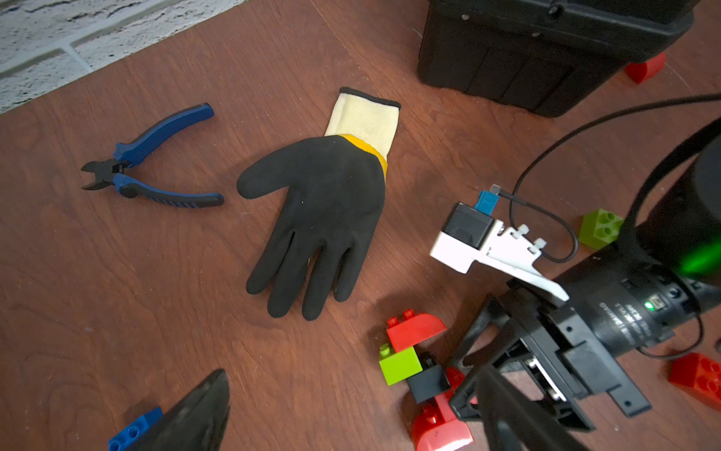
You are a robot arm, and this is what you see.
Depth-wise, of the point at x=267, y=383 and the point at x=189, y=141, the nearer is the point at x=267, y=383.
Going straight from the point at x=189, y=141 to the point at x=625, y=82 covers 54.8 centimetres.
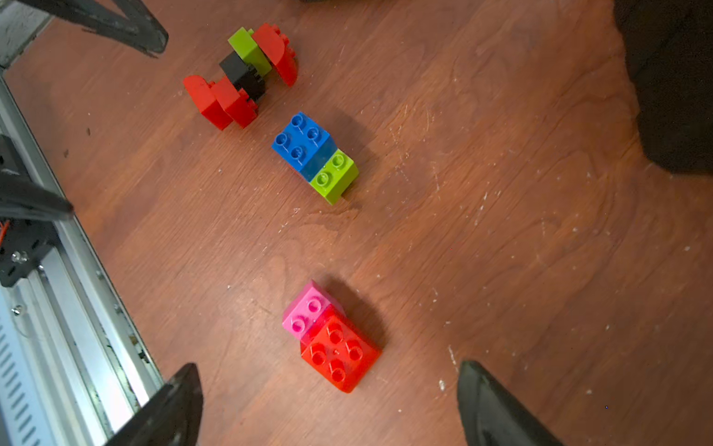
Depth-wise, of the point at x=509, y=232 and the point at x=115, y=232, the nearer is the point at x=509, y=232.
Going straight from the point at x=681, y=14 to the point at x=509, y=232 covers 13.9 centimetres.
